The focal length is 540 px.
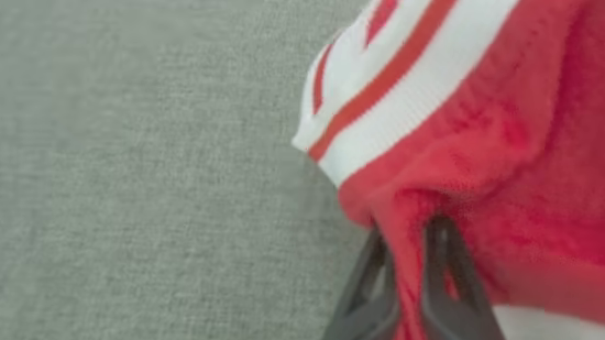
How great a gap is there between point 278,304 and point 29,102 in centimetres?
11.4

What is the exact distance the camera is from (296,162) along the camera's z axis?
16.4 cm

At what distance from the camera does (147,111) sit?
184mm

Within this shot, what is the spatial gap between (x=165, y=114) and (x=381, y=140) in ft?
0.322

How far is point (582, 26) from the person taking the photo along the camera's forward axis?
0.284 feet

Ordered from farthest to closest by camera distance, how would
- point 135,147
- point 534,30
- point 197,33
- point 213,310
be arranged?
point 197,33, point 135,147, point 213,310, point 534,30

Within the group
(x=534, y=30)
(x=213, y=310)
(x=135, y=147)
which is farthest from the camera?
(x=135, y=147)

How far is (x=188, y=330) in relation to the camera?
0.132 metres

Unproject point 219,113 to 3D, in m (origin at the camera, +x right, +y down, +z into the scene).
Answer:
(-0.026, -0.018, 0.180)

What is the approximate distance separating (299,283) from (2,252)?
0.259ft

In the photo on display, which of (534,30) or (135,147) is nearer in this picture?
(534,30)

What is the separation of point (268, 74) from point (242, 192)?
0.176ft

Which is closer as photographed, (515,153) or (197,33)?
(515,153)

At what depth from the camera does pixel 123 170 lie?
16.7cm

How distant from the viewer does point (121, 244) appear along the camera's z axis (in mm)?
150

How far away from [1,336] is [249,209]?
66 mm

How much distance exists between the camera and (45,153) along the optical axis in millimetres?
175

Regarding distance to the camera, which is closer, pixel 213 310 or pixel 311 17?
pixel 213 310

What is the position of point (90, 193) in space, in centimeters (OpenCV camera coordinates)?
(-5.9, 0.7, 16.3)

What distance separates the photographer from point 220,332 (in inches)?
5.14

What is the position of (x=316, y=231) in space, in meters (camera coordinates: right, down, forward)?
(0.004, 0.017, 0.147)

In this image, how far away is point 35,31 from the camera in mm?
222
